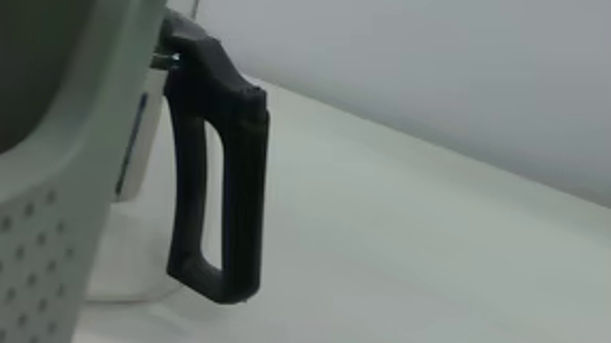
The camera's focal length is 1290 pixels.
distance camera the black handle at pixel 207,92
The black handle at pixel 207,92 is at a depth of 514 millimetres.
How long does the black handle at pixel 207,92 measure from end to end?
Judging from the image, the black handle at pixel 207,92 is about 109 millimetres long.
